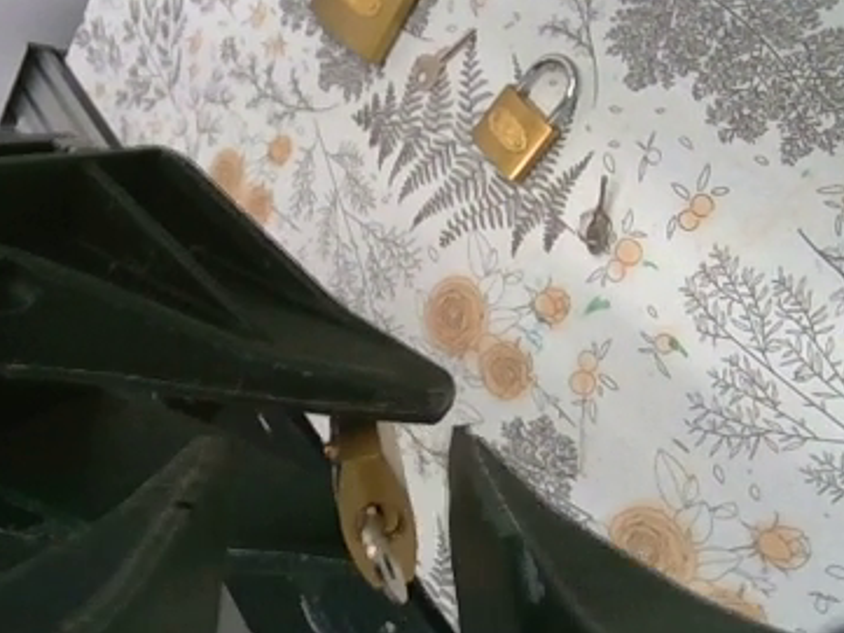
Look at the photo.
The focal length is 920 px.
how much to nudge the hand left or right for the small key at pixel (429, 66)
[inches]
About 1.6 inches right, I think.

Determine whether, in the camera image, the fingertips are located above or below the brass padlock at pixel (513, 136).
The fingertips appear below the brass padlock at pixel (513, 136) in the camera image.

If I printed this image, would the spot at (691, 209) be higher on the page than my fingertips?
Yes.

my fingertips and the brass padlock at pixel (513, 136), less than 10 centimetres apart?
No

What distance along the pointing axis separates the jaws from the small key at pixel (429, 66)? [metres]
0.336 metres from the fingertips.

